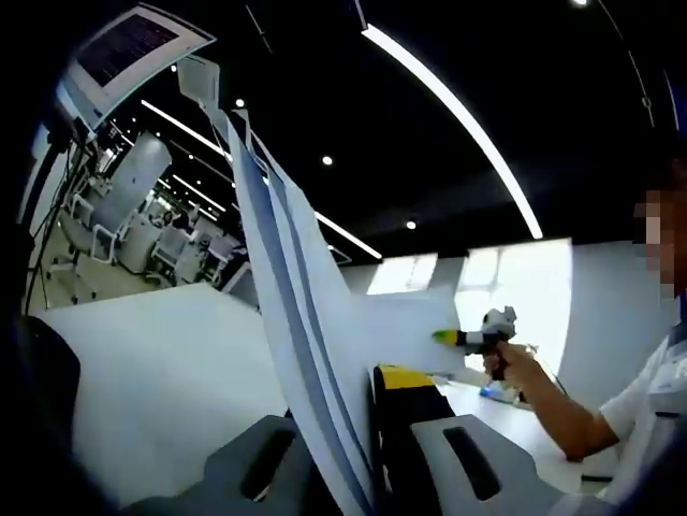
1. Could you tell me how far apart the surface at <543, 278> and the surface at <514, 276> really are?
1.5 ft
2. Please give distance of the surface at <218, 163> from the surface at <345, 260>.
14.6 ft
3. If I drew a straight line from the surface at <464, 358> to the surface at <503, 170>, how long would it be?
6.4 ft
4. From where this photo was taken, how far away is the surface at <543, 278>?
7.1 ft
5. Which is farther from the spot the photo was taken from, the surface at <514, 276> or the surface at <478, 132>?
The surface at <514, 276>
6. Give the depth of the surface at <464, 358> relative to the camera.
1.3 ft
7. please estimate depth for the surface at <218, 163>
13.9 ft
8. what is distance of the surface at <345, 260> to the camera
21.9 ft
